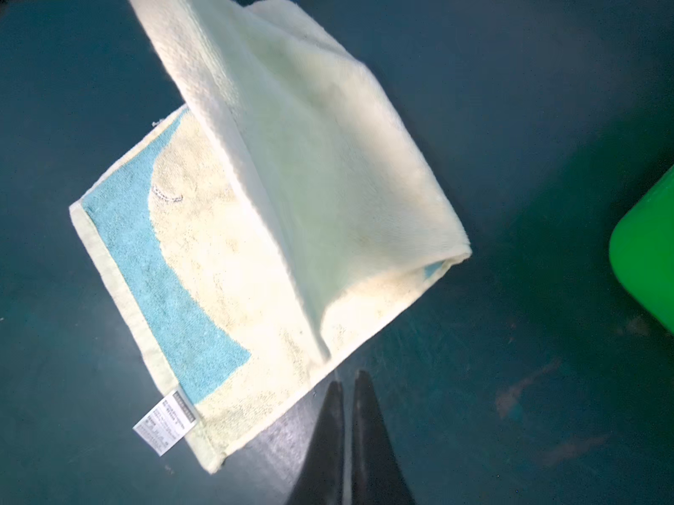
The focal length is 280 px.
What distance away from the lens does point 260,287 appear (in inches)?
9.15

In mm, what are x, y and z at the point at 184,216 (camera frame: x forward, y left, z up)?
(243, 131, 30)

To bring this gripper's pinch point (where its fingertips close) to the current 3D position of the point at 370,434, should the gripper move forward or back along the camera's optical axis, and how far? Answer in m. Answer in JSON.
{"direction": "back", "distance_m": 0.026}

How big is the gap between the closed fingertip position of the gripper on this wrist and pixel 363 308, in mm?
123

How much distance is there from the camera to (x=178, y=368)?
23.4cm

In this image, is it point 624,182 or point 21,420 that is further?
point 21,420

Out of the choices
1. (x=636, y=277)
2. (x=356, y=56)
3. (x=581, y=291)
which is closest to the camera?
(x=636, y=277)

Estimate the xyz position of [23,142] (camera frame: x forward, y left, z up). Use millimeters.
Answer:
(268, 305, 101)

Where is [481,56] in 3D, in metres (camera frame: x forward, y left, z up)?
(0.232, -0.123, 0.157)

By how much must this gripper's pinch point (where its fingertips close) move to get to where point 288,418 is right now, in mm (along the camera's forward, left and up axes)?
(127, 36, -73)

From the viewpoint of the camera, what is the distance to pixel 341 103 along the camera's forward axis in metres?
0.21

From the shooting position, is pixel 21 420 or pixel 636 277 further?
pixel 21 420

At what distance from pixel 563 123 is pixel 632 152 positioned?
0.05m

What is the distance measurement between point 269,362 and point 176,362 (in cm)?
7.8

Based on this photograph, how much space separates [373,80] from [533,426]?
0.26m

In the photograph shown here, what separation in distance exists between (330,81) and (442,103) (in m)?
0.10

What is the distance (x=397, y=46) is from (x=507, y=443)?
30.5 cm

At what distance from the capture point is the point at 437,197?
20.9cm

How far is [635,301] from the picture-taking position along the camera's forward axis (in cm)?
20.8

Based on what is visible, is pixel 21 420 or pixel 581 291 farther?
pixel 21 420

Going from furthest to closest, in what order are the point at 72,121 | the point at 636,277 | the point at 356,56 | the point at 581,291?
the point at 72,121
the point at 356,56
the point at 581,291
the point at 636,277

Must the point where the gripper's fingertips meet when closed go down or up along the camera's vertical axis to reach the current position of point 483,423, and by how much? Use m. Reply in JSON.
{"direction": "down", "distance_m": 0.070}

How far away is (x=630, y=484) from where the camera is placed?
200 mm

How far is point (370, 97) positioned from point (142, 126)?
0.697 feet

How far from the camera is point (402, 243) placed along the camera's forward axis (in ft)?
0.68

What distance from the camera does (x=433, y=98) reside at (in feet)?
0.77

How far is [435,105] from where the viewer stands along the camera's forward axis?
0.23m
